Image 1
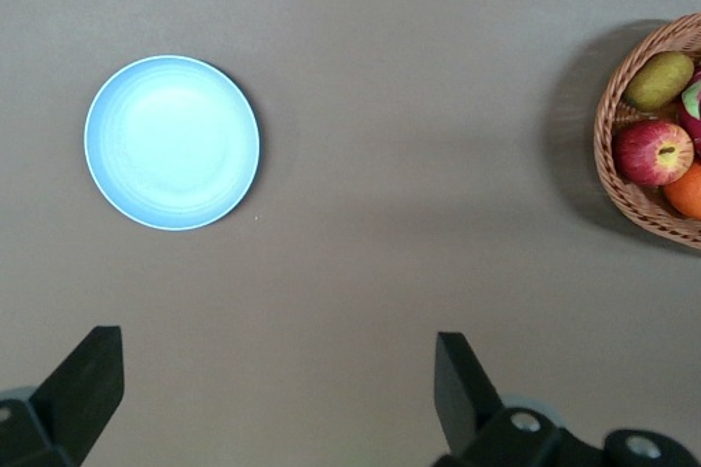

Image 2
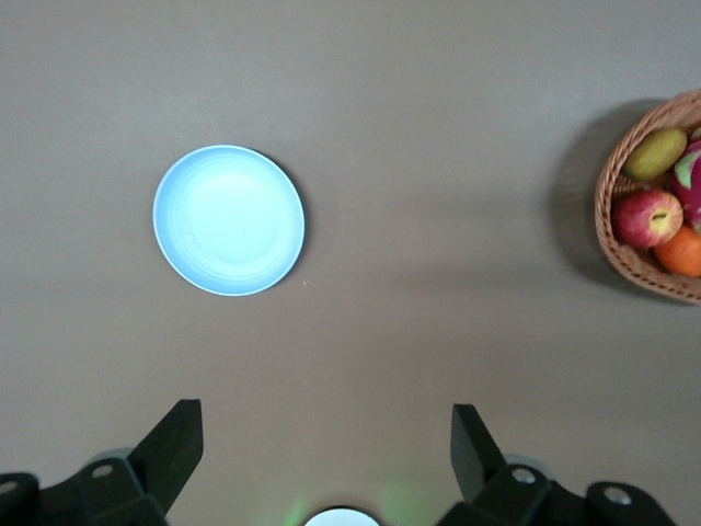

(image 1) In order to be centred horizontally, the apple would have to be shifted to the left.
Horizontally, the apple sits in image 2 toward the right.
